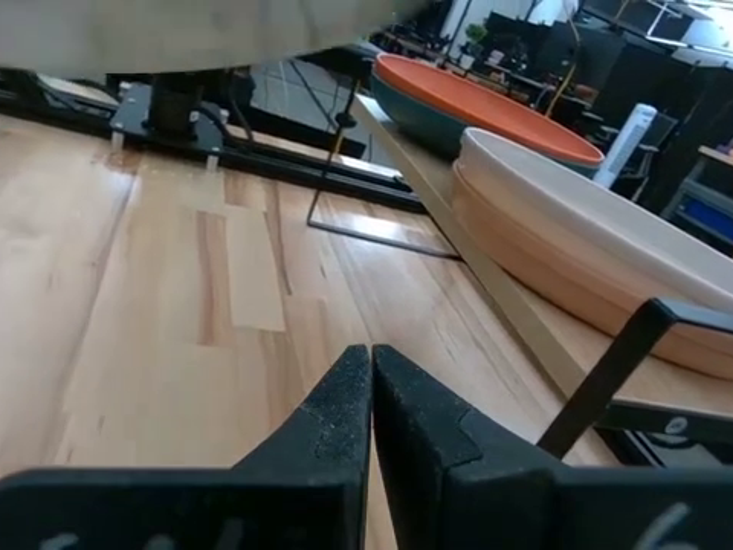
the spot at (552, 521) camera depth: 0.037 meters
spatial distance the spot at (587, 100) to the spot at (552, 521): 4.535 meters
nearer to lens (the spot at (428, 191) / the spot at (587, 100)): The spot at (428, 191)
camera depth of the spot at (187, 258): 0.403 meters
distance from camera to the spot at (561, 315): 0.200 meters
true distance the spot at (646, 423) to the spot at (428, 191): 0.172 meters
